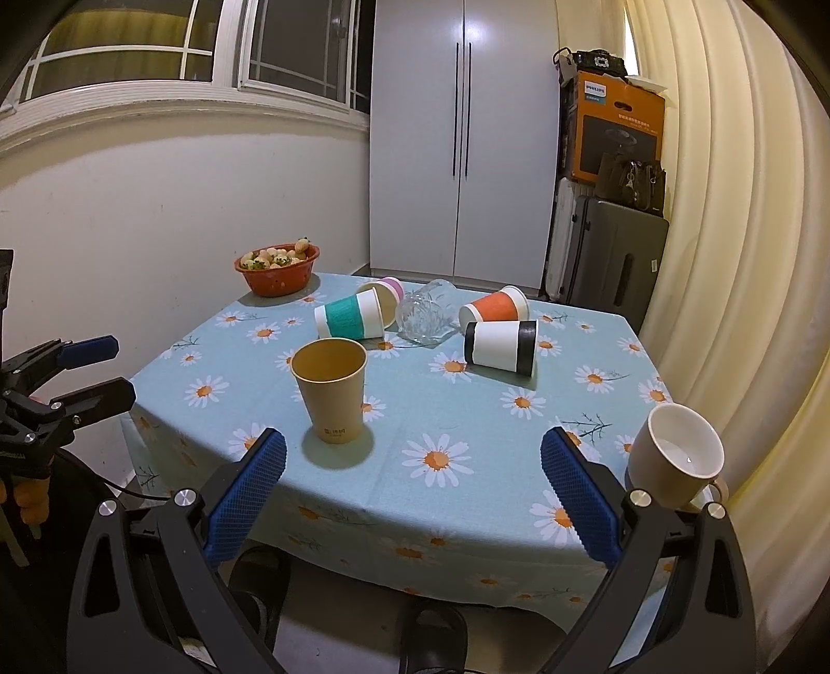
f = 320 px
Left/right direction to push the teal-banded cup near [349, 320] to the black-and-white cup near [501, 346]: right.
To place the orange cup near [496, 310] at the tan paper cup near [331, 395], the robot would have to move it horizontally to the left in the image.
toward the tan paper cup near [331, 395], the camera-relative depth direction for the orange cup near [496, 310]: closer
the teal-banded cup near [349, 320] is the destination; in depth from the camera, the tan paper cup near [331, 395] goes farther
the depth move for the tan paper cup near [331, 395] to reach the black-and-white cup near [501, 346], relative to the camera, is farther
